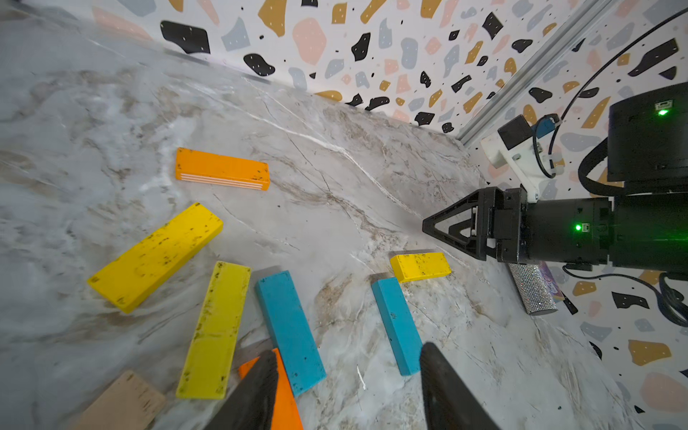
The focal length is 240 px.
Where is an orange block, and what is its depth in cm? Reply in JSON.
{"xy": [204, 167], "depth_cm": 23.8}
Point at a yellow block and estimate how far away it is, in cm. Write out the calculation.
Pixel: (132, 276)
Edge pixels: (144, 239), (173, 274)
Size in pixels = sqrt((173 - 144)**2 + (274 - 239)**2) = 45 px
Real size ~ 3.3 cm
Distance = focal length * real size / size in pixels = 240 * 3.3 / 45 = 17.6 cm
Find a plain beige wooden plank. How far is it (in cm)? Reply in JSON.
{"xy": [130, 404], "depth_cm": 14.0}
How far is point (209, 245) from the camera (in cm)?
21.8
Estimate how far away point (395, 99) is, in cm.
51.7
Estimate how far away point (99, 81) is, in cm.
24.7
